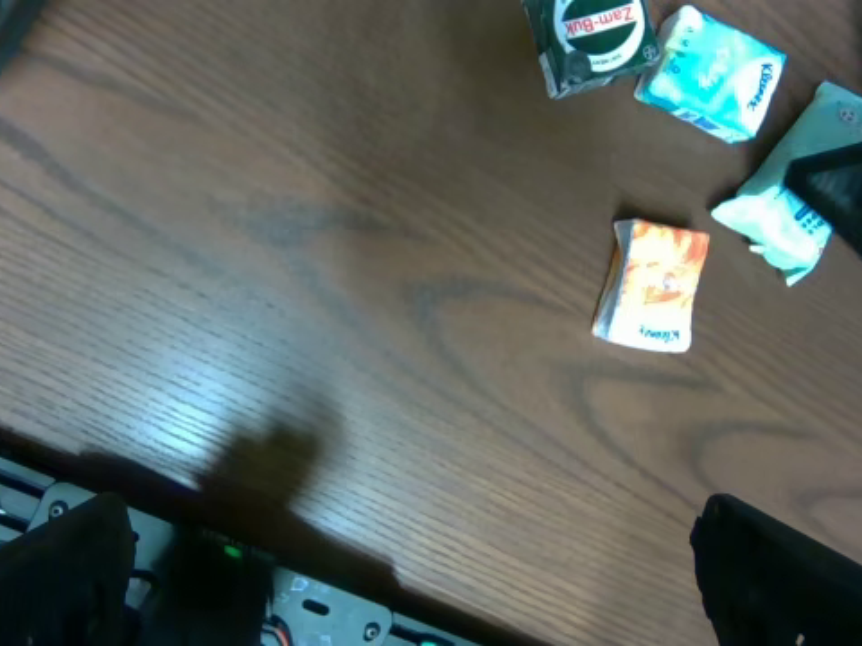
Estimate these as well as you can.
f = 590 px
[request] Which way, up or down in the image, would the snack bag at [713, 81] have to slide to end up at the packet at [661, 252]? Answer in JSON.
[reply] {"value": "down"}
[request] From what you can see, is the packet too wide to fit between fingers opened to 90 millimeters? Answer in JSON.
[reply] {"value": false}
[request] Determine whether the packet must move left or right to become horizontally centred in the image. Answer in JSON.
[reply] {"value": "left"}
